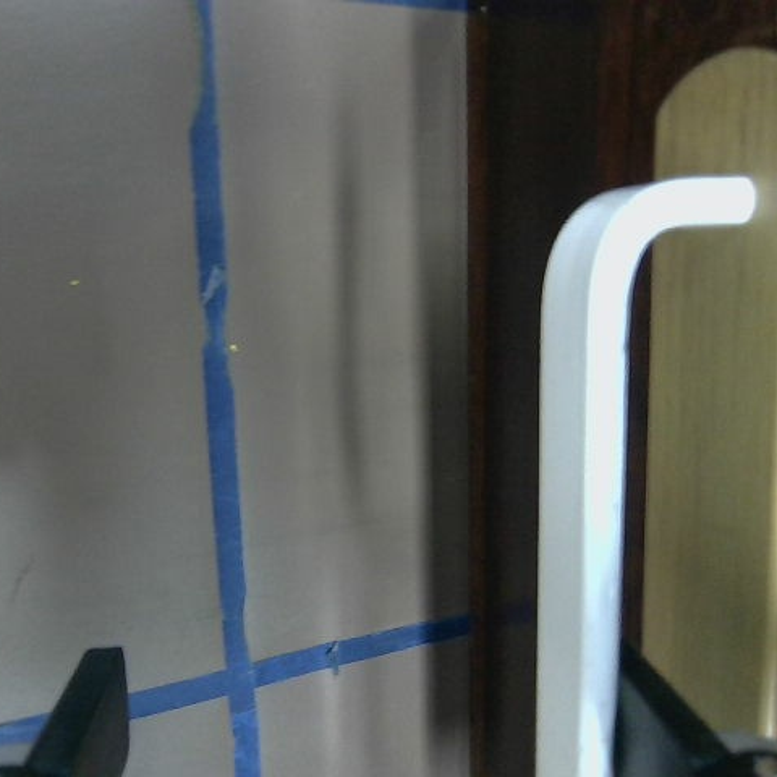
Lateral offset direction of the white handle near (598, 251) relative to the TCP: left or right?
Right
